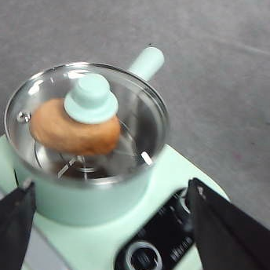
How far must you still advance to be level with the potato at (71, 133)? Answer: About 7.9 inches
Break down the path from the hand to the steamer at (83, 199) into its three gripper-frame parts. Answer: Left by 1.1 inches, down by 4.6 inches, forward by 6.3 inches
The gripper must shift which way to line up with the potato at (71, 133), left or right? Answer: Left
